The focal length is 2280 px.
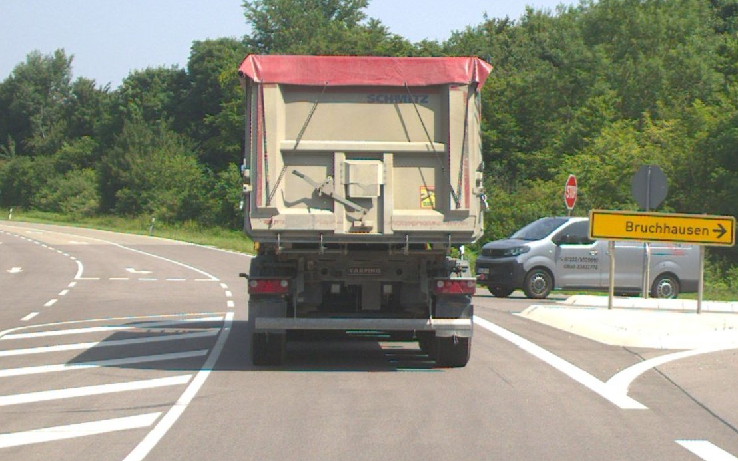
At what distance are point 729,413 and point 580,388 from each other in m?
2.98

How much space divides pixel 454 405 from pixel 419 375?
3756 mm

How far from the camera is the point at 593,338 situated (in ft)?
102

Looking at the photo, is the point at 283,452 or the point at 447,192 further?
the point at 447,192

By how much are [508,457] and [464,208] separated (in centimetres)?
864

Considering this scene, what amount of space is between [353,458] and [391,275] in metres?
9.48

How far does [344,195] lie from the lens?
2372 cm

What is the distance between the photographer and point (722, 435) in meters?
17.3

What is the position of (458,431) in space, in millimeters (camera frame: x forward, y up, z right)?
(17221, -1510, 676)

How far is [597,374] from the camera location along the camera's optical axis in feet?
79.4

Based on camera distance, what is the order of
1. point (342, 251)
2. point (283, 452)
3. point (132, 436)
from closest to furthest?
point (283, 452)
point (132, 436)
point (342, 251)

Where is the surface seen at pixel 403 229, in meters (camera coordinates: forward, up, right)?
(23.62, 0.01, 0.35)

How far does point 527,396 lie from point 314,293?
409 cm

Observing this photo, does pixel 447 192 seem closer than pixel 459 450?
No

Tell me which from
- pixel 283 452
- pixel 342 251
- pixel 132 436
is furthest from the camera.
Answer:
pixel 342 251

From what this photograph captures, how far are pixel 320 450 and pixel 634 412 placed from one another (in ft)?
15.1

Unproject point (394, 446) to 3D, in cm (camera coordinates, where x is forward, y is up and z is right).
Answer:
(1621, -152, 18)

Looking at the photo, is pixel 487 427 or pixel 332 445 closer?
pixel 332 445

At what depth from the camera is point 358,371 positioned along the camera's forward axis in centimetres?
2424

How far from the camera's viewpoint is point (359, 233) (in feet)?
77.4

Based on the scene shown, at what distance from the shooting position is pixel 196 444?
16.0 m

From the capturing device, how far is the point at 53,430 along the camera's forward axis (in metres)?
16.9

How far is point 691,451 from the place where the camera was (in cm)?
1596
